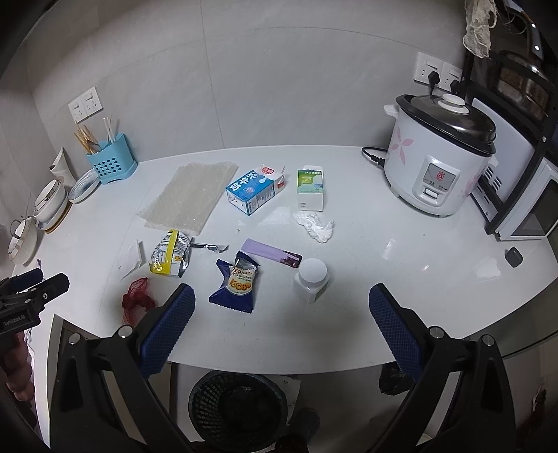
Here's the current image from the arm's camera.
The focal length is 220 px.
Q: Which is further off, the blue milk carton at pixel column 256, row 192 or the white bottle at pixel column 311, row 278?
A: the blue milk carton
Q: Please verify whether the lens is less than 200 millimetres from pixel column 423, row 205.
A: nope
Q: What distance is the rice cooker at pixel column 439, row 163 from the camera at? Answer in millimeters.
A: 297 millimetres
Q: How far apart, point to point, are the crumpled tissue at pixel column 315, row 227 and the green-white box at pixel column 310, row 188? Answer in millimeters.
A: 74 millimetres
Q: Given the green-white box at pixel column 310, row 188 and the blue snack bag at pixel column 237, row 282, return the one closer to the camera.
A: the blue snack bag
Q: How much farther away does pixel column 254, row 155 sit than pixel column 126, row 282? Answer in millimeters.
A: 228 millimetres
